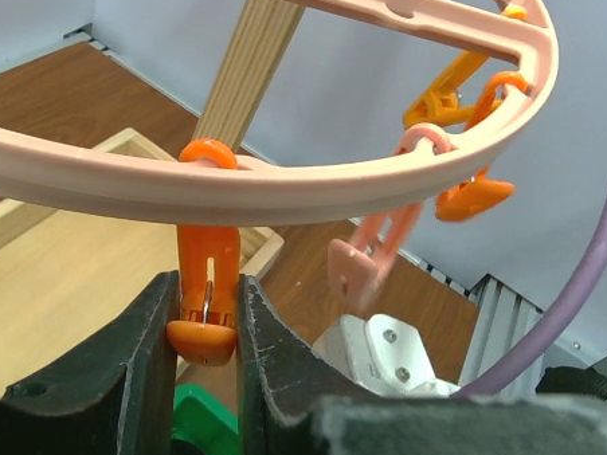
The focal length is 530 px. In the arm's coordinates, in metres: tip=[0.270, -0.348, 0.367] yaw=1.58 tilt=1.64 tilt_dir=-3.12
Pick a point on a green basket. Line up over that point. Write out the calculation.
Green basket: at (204, 423)
Spot straight below the gripper: (206, 286)
Gap right in the picture ≈ 0.071 m
Gap up in the picture ≈ 0.091 m (as if seen from straight overhead; perspective puts the point's pixel below the landing spot)
Picture right, in the arm's axes = (cos(yaw), sin(yaw)) = (cos(1.58), sin(1.58)) = (-0.009, 1.000)
Picture up, in the arm's axes = (-sin(yaw), cos(yaw)) = (-1.000, -0.009)
Move = gap right · picture right + gap up · picture up = 0.071 · (-0.009, 1.000) + 0.091 · (-1.000, -0.009) = (-0.092, 0.070) m
Goal = tip + move = (0.270, -0.348) + (-0.092, 0.070) = (0.178, -0.278) m
Distance to move = √((-0.092)² + 0.070²) = 0.116 m
Lined up already (within 0.02 m)? 0.116 ≥ 0.02, so no
